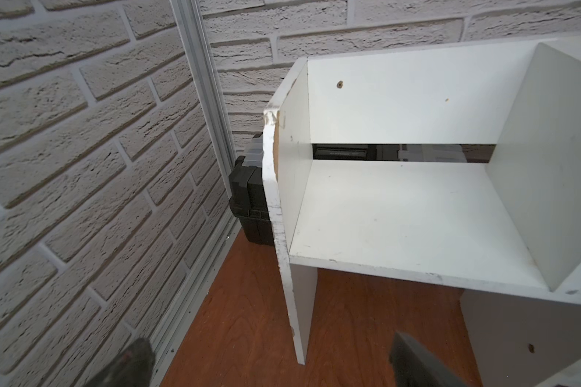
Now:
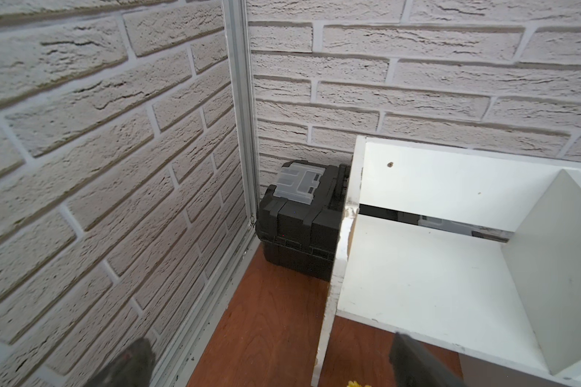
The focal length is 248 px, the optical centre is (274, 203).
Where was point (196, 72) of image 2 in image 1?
[135, 37]
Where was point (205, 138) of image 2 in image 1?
[160, 113]
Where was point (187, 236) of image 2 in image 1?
[153, 220]
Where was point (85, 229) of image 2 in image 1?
[6, 206]
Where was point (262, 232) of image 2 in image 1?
[237, 208]
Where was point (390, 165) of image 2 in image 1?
[340, 85]
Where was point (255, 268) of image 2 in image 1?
[236, 251]
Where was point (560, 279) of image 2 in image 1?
[550, 172]
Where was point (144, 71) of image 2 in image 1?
[61, 28]
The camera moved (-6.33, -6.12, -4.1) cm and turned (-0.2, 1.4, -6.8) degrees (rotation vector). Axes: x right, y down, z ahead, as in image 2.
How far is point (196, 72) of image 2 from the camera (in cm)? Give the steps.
Match in image 1: (135, 37)
Lens distortion: small, but non-square pixels can throw off triangulation
Estimated depth ≈ 42.6 cm
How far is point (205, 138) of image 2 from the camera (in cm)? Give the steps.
Match in image 1: (160, 113)
Lens distortion: small
With the camera's turn undone = (160, 113) rotated by (0.2, -1.4, 6.8) degrees = (164, 98)
Disparity in x = 164 - 205 = -41 px
Pixels from centre = 164 - 274 = -110 px
Depth = (focal length * move right - pixels from centre * move ahead) / disparity = (248 * (-6.33) - (-110) * (-4.1)) / (-41) = (-1569.84 - 451) / (-41) = -2020.84 / (-41) = 49.3 cm
